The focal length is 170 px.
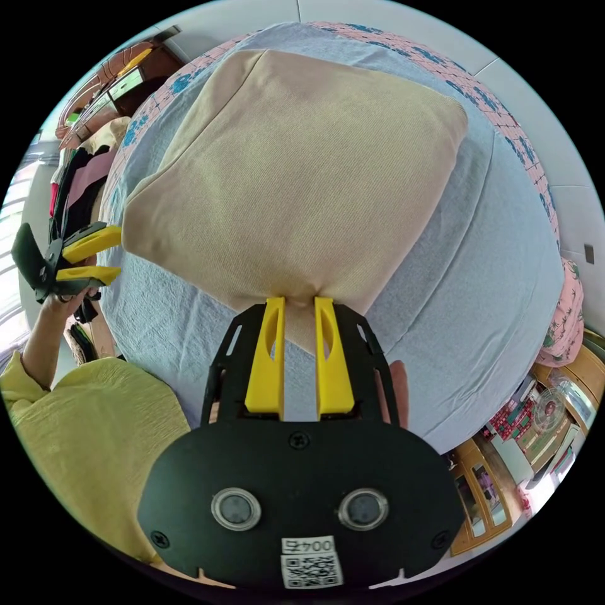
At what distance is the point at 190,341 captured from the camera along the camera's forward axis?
0.226 m

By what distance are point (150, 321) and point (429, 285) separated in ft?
1.348

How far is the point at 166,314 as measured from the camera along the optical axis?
21.6 cm

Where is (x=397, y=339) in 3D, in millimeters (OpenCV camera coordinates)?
(124, 41, 204)

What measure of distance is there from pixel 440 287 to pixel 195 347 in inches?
13.67

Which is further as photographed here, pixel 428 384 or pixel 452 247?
pixel 428 384

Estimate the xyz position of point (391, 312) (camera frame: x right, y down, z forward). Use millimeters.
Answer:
(107, 6, 195)

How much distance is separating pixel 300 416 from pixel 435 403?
250mm

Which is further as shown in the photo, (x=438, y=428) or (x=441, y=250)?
(x=438, y=428)

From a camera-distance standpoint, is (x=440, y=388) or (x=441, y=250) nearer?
(x=441, y=250)

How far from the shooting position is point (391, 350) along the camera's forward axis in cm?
20.9

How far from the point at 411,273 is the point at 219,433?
22.0 centimetres

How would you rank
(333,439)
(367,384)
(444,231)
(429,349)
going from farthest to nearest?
(429,349) → (444,231) → (367,384) → (333,439)

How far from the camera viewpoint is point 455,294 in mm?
181

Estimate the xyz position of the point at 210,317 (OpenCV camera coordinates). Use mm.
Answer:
(-120, 13, 212)

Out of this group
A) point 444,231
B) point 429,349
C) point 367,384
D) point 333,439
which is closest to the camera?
point 333,439

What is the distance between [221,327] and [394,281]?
22.1 cm

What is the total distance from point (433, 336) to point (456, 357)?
7.9cm

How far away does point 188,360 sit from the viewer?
0.238 metres

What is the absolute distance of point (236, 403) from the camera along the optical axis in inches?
2.38

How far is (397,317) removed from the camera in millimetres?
196

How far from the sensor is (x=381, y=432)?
0.045 m

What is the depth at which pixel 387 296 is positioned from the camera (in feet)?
0.620
